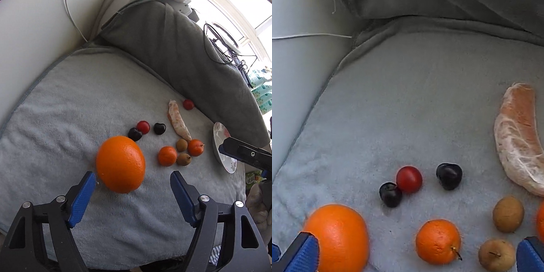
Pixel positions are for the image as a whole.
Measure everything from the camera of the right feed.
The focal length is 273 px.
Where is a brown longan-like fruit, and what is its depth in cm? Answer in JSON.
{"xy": [496, 256], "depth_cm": 17.8}
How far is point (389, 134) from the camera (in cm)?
29.8
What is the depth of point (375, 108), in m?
0.33
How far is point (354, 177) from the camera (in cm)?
29.7
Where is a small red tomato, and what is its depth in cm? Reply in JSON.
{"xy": [409, 179], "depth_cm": 24.6}
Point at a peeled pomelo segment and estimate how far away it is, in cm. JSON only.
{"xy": [524, 146], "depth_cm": 20.4}
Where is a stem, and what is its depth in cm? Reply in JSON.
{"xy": [457, 253], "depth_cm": 19.8}
